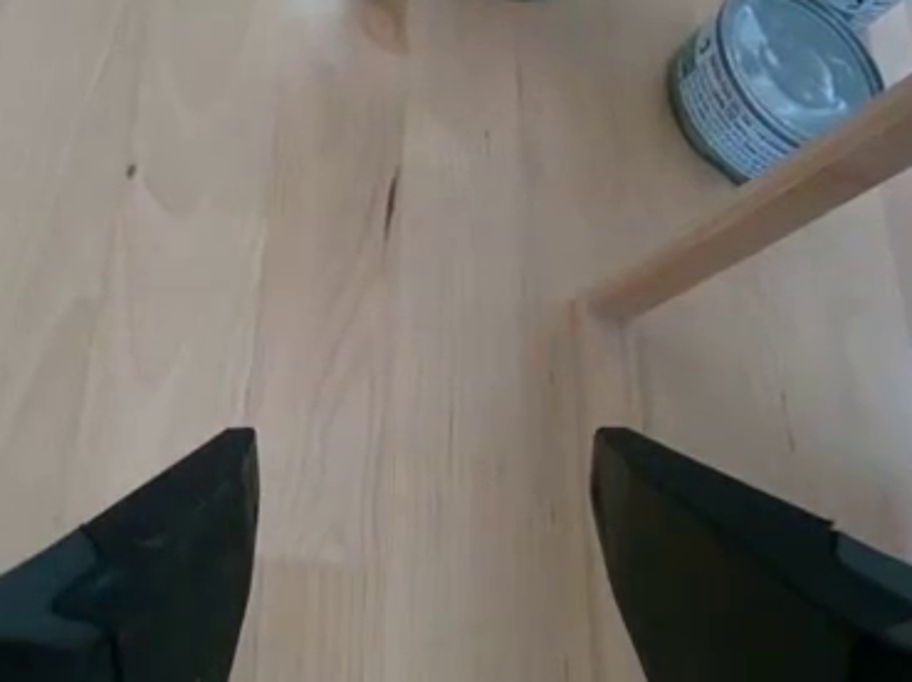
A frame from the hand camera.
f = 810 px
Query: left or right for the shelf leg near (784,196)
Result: Right.
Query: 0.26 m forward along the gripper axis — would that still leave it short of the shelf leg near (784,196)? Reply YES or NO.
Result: NO.
